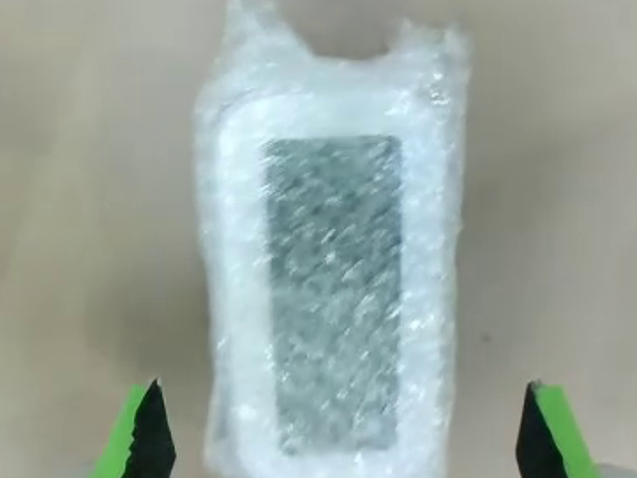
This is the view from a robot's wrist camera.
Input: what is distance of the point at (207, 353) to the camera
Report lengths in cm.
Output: around 25.6 centimetres
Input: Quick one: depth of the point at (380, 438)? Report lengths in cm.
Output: around 21.2 centimetres
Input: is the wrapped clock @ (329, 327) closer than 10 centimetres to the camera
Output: no
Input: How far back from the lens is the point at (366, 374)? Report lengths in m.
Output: around 0.204 metres
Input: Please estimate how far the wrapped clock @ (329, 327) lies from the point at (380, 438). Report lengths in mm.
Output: around 46 millimetres
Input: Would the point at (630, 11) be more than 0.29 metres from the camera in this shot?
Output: no
